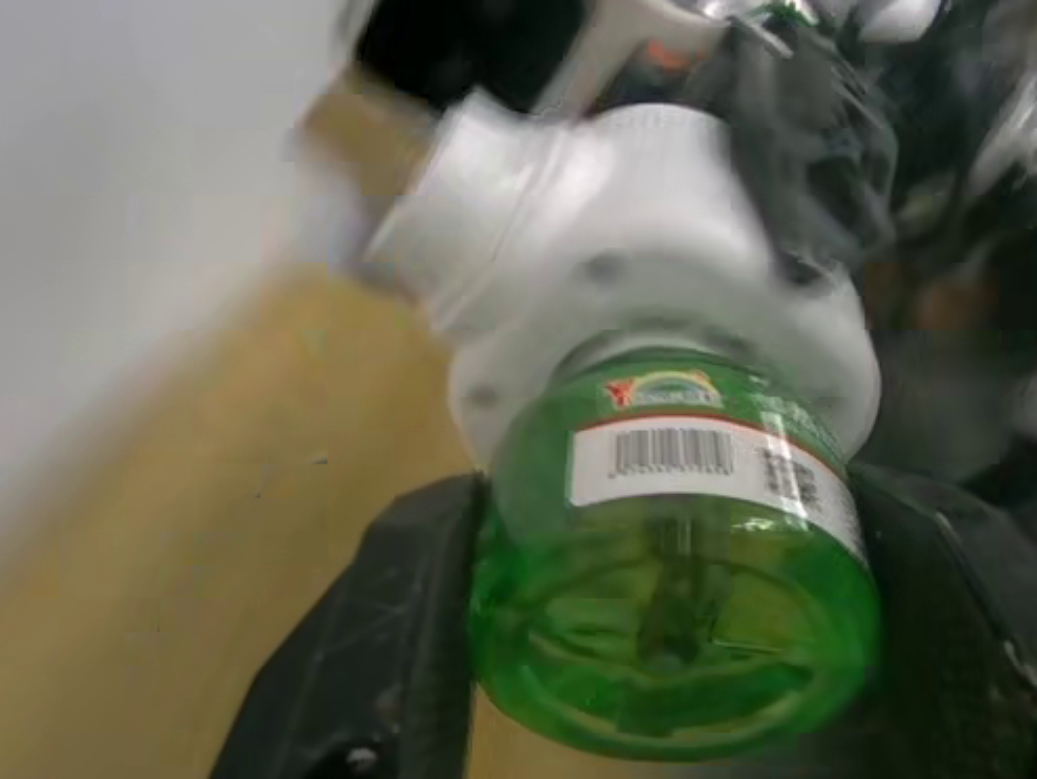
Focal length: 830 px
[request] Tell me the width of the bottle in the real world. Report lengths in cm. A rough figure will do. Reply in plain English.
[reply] I'd say 4 cm.
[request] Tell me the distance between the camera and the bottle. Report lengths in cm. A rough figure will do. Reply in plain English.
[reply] Close to 8 cm.
